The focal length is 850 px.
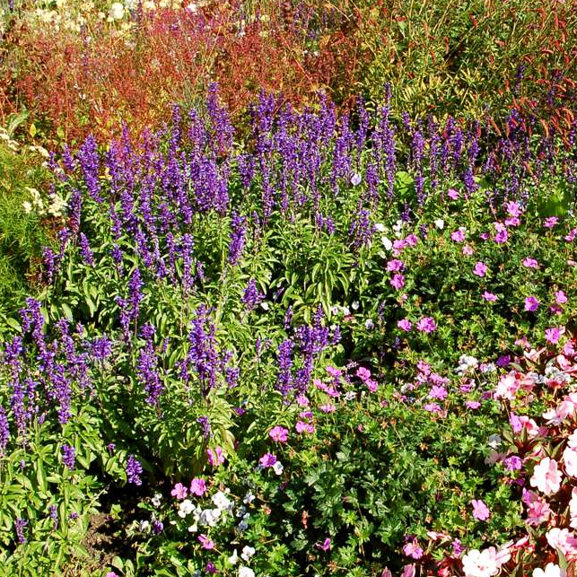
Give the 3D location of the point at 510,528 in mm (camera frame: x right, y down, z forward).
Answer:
(724, 783, 2761)

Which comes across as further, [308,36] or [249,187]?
[308,36]

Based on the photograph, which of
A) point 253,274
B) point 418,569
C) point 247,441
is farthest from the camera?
point 253,274

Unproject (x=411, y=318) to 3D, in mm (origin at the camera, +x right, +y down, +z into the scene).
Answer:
(584, 142, 4060)

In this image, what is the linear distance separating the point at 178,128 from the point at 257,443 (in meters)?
2.27

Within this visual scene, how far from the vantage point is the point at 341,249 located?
14.0 feet

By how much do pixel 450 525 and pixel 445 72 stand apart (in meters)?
3.88

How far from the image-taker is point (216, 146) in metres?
4.88

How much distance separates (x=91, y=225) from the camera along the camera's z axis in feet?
14.2

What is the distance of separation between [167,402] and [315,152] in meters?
1.81

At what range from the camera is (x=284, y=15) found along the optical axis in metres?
7.09

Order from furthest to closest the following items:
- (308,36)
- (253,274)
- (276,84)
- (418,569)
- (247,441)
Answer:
(308,36) → (276,84) → (253,274) → (247,441) → (418,569)

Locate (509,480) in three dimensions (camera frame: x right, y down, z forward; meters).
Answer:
(0.77, 0.67, 2.94)

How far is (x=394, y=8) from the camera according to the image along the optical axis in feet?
20.1

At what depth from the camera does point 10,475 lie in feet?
10.2

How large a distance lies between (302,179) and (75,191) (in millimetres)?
1215

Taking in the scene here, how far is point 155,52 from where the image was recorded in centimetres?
619

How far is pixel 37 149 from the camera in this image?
483 centimetres

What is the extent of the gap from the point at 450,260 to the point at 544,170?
1374mm

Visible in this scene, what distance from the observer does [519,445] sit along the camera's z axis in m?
3.07

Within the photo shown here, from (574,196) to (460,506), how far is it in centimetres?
282

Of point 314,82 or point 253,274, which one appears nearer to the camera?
point 253,274

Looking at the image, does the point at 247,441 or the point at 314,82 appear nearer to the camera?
the point at 247,441
